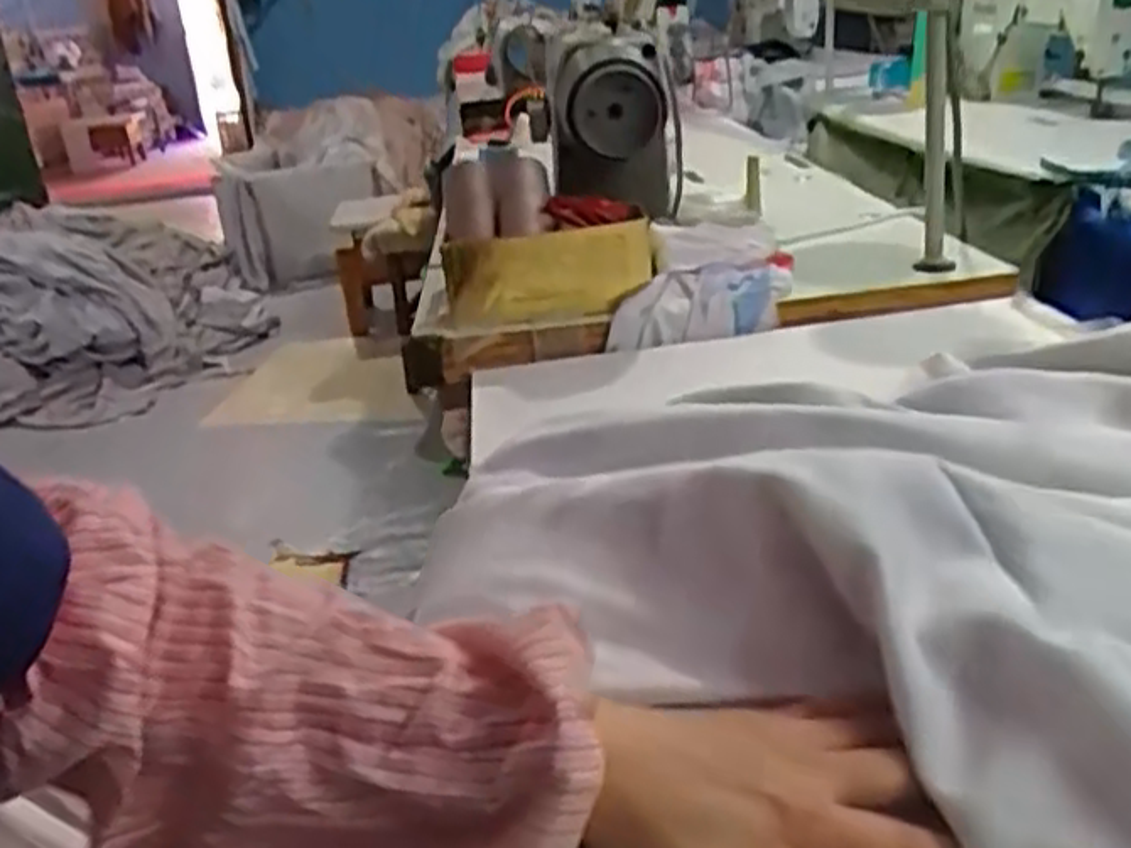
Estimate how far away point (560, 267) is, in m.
0.865
